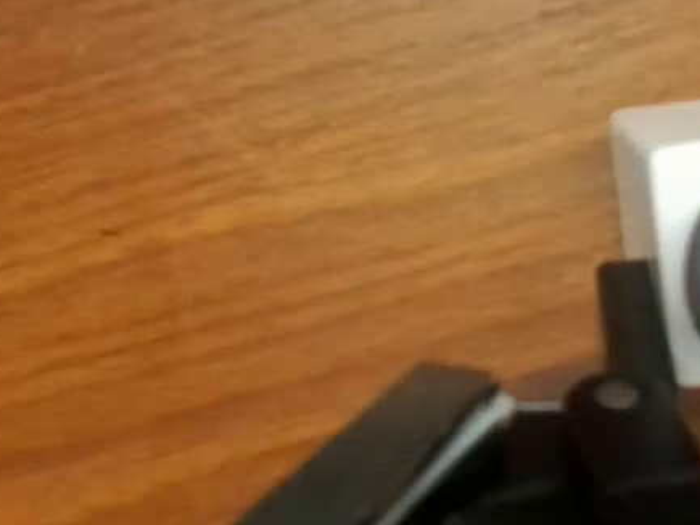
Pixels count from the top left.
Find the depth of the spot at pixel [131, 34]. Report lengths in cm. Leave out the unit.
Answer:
23.1
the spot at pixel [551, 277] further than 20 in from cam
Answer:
No
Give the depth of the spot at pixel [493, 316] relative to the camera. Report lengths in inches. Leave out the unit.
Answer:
8.7
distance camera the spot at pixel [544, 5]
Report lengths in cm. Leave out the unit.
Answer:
21.1
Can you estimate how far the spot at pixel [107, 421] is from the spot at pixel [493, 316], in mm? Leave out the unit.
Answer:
78
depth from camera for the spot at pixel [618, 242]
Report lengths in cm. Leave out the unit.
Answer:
21.3
